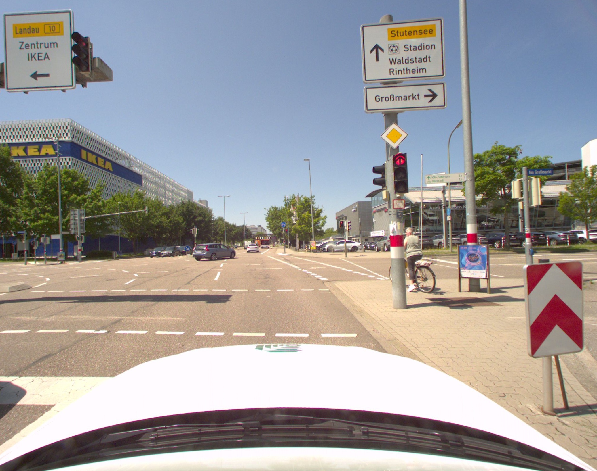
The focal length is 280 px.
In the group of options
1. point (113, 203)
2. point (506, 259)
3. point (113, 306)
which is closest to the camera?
point (113, 306)

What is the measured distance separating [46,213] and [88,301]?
4458cm

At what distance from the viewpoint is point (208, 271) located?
13666mm

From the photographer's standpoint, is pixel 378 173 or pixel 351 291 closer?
pixel 378 173

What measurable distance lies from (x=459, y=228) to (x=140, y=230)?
58.3 m

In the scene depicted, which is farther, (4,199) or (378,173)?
(4,199)

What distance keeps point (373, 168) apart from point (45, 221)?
164ft

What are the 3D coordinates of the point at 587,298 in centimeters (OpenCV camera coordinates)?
(647, 141, 689)

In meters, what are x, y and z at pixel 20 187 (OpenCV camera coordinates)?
(-46.95, -8.04, 43.26)

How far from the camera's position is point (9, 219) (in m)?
37.7

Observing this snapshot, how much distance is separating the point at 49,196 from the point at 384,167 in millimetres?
52600

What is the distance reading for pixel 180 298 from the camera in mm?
7003

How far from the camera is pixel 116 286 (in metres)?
9.31

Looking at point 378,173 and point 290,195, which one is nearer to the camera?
point 378,173

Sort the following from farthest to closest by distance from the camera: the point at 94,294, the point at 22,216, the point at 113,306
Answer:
the point at 22,216 > the point at 94,294 > the point at 113,306

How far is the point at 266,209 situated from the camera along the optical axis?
220 ft

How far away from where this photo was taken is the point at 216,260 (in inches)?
876

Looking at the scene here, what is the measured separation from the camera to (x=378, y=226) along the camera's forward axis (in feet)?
203

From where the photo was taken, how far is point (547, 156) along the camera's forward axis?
65.7ft

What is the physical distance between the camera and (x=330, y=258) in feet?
71.0

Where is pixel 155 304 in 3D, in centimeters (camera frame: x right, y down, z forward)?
(-347, 165, 647)

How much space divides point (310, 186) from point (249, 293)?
23.8 m

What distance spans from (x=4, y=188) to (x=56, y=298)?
52550 mm
